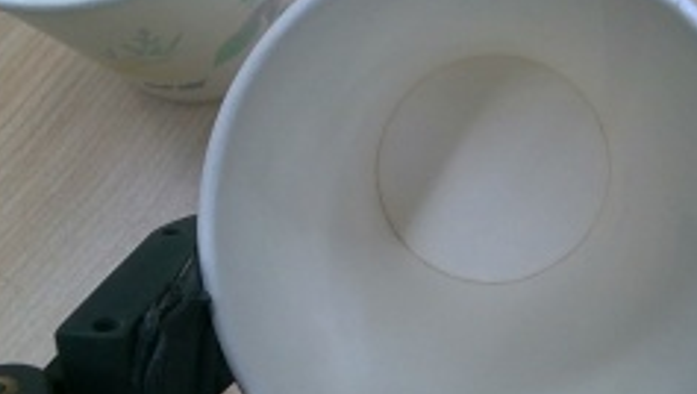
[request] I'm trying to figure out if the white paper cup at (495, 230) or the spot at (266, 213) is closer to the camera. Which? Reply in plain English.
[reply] Depth-wise, of the white paper cup at (495, 230) and the spot at (266, 213), the nearer is the spot at (266, 213).
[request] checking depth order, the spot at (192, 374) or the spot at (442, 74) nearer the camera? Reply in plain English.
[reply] Of the spot at (192, 374) and the spot at (442, 74), the lower depth value goes to the spot at (192, 374).
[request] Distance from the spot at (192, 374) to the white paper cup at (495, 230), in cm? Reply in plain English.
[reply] Going straight from the white paper cup at (495, 230) to the spot at (192, 374) covers 7.8 centimeters.
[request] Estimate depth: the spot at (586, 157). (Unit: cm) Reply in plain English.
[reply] The z-distance from the camera to the spot at (586, 157) is 12.5 centimeters.
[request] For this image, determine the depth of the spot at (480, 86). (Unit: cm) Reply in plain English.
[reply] The z-distance from the camera to the spot at (480, 86) is 12.7 centimeters.
